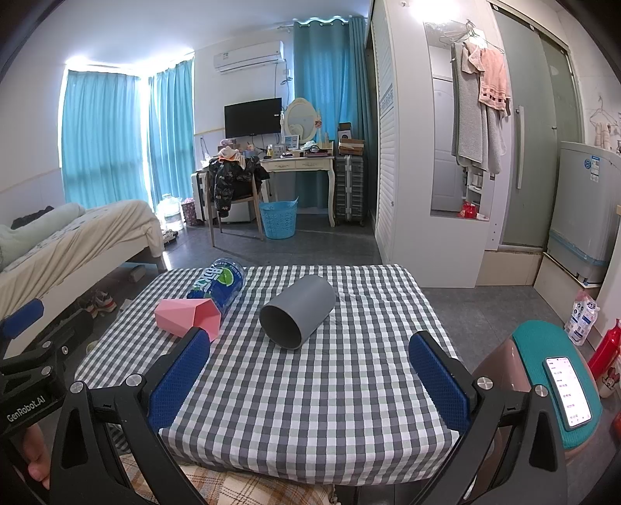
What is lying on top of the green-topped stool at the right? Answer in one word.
Phone
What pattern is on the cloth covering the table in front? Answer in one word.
Checked
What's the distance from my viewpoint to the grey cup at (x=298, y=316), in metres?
0.29
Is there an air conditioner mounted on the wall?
Yes, a white air conditioner is mounted on the back wall.
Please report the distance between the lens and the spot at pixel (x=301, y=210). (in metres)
2.77
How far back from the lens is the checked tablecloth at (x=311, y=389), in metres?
0.25
